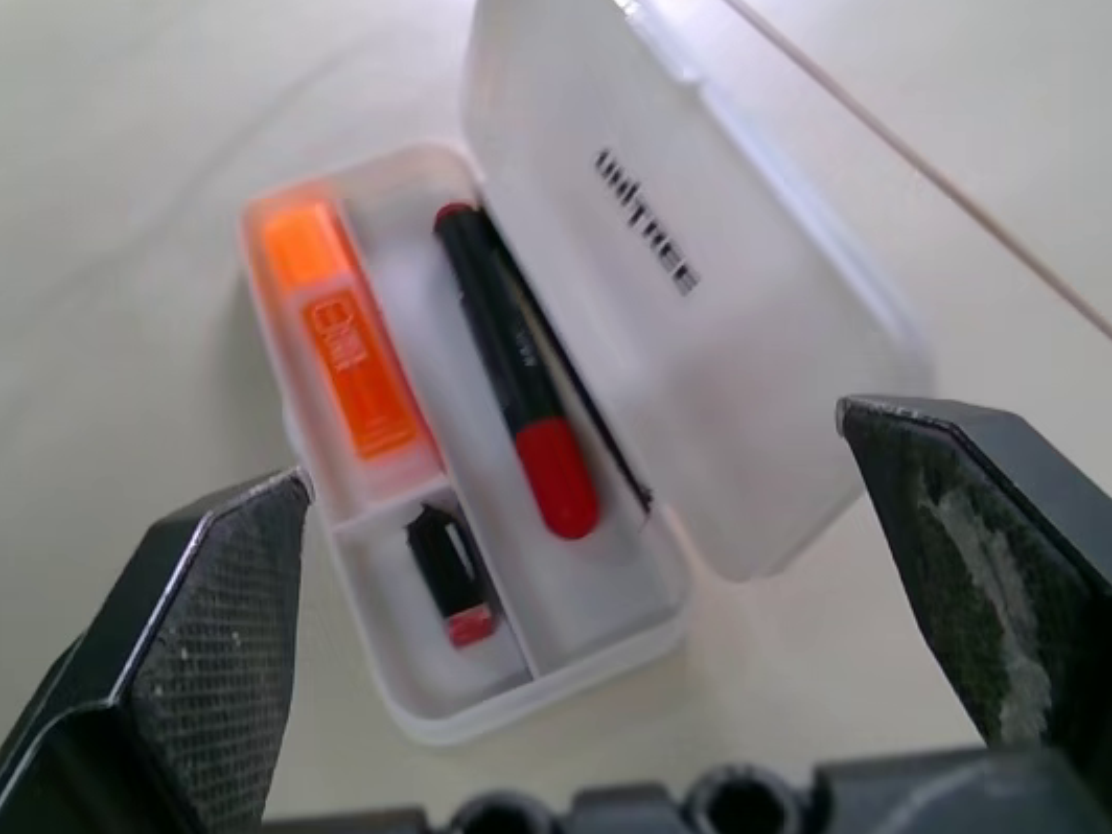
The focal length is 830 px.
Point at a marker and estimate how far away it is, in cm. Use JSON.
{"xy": [519, 375], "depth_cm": 24.4}
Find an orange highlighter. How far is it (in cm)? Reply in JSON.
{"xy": [304, 245], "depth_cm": 27.2}
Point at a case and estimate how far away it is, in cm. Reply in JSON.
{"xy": [713, 308], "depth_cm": 19.3}
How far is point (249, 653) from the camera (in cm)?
8.1
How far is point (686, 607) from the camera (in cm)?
22.3
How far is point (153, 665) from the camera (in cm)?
6.4
